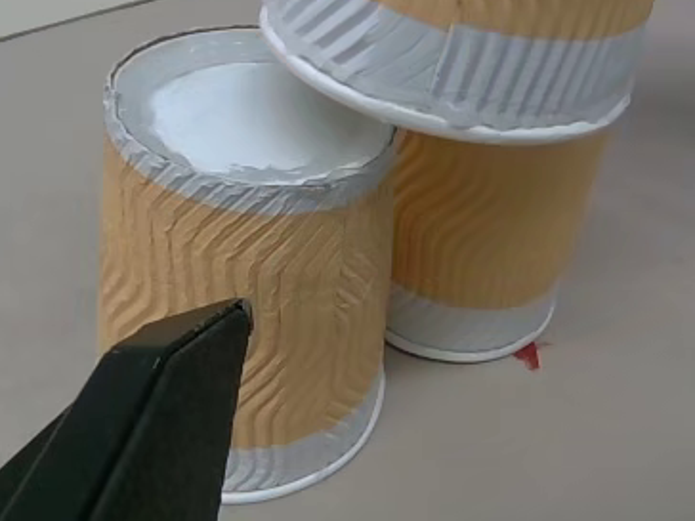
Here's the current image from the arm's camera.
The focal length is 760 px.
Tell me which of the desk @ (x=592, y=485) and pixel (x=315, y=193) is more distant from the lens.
the desk @ (x=592, y=485)
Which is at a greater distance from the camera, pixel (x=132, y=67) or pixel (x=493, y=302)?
pixel (x=493, y=302)
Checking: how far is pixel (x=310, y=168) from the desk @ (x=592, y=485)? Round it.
approximately 4 inches
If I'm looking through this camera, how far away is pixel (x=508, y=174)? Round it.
approximately 7 inches
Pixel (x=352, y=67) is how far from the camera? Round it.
approximately 5 inches
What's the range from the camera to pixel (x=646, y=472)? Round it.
approximately 7 inches
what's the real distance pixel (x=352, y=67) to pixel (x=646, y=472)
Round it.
approximately 5 inches
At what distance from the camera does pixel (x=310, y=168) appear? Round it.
approximately 5 inches
